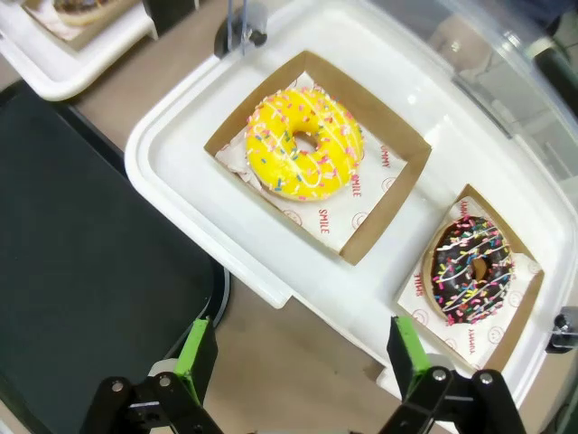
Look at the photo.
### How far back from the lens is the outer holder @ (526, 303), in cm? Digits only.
26.2

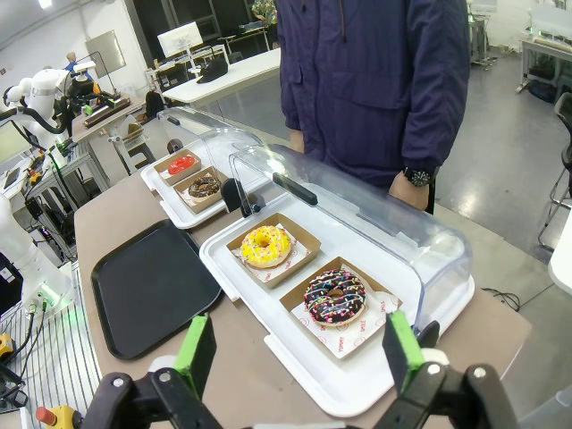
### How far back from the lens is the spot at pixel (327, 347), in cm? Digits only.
43.1

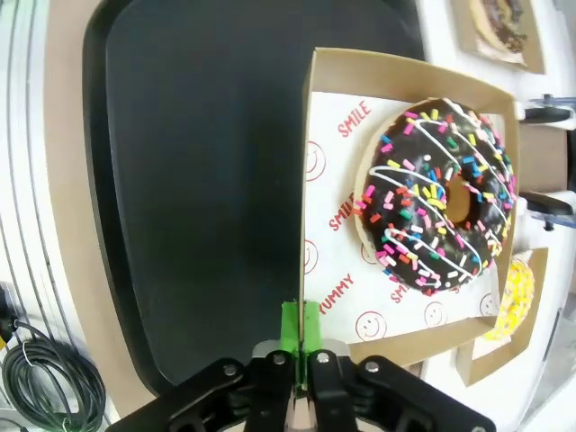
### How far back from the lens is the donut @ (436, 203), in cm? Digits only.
11.9

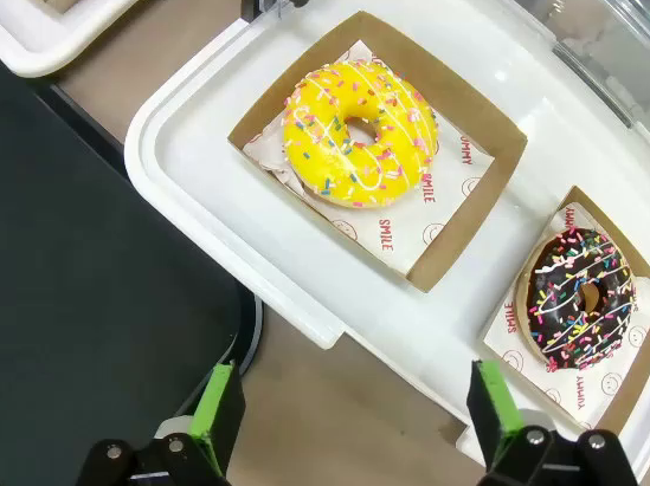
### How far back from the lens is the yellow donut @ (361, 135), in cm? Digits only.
25.4

